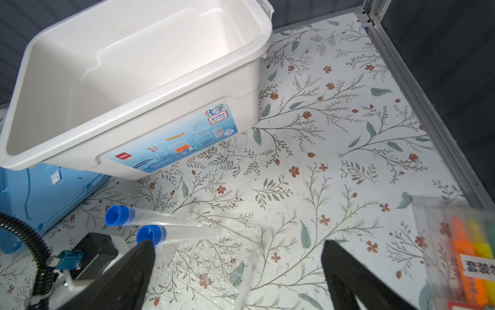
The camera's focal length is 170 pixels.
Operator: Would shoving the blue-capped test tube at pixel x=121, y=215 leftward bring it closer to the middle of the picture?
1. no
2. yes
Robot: 1
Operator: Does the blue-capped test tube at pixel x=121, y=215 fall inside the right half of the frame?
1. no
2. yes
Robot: 1
